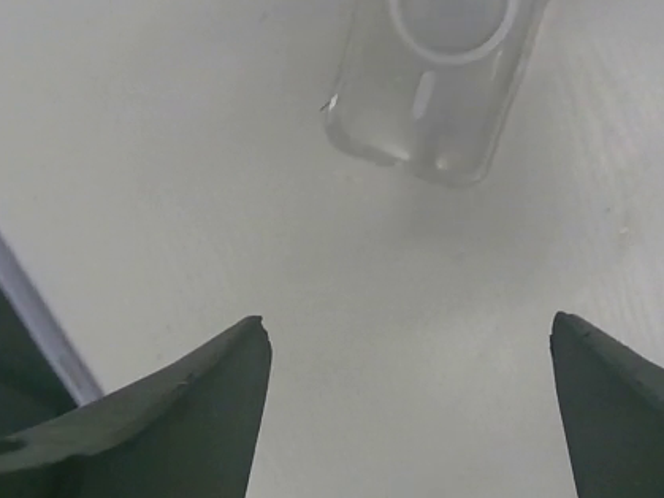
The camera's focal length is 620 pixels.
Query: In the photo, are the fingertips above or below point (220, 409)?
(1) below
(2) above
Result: (2)
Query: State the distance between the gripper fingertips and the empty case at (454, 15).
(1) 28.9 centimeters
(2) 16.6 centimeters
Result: (2)
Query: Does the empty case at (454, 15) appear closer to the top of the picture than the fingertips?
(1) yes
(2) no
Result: (1)
